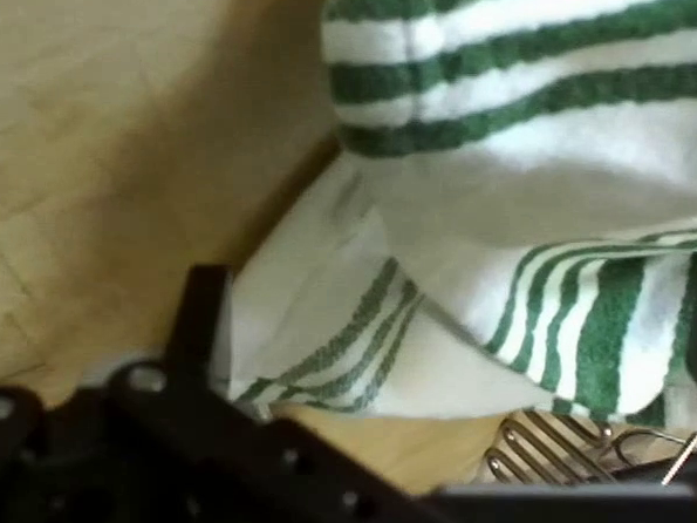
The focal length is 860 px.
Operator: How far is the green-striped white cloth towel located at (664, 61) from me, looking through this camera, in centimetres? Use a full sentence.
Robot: In this image, the depth of the green-striped white cloth towel located at (664, 61) is roughly 13.7 centimeters.
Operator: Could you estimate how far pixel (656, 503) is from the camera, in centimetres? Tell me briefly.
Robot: The picture puts pixel (656, 503) at a depth of 9.9 centimeters.
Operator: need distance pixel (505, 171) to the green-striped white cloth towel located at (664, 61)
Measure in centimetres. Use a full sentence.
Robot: The Euclidean distance from pixel (505, 171) to the green-striped white cloth towel located at (664, 61) measures 3.0 centimeters.
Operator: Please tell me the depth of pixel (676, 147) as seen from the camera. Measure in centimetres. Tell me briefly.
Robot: From the lens, pixel (676, 147) is about 14.5 centimeters away.
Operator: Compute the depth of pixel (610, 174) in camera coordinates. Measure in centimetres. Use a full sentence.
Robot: In this image, the depth of pixel (610, 174) is roughly 14.9 centimeters.
